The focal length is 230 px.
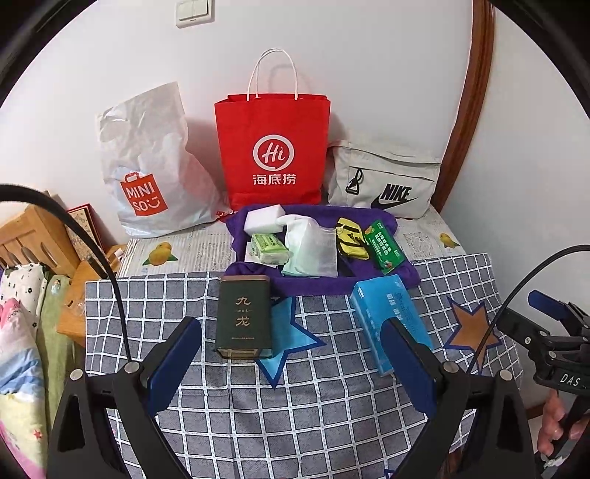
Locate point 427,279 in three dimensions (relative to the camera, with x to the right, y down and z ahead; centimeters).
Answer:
(29.8, 5.1, 43.1)

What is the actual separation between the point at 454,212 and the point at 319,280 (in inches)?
25.97

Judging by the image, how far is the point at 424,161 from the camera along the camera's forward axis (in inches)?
19.14

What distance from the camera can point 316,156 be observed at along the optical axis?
1.475ft

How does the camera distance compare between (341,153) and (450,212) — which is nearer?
(341,153)

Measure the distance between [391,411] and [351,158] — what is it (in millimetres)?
516

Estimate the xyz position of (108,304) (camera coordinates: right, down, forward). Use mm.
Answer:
(-370, 99, 341)

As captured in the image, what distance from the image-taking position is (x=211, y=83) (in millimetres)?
395

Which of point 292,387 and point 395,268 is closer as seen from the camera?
point 292,387

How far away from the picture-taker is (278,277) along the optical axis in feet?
1.241

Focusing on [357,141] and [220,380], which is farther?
[357,141]

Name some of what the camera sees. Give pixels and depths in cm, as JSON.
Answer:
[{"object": "dark green tea tin", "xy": [244, 317], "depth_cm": 30.4}, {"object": "white Miniso bag", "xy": [148, 173], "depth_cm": 33.4}]

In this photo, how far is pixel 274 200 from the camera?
0.527 meters

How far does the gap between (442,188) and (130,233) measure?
39.70 inches

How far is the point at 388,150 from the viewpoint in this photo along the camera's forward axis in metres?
0.487

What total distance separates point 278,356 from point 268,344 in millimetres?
59

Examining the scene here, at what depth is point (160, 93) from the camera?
0.838 ft

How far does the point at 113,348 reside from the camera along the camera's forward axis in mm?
289
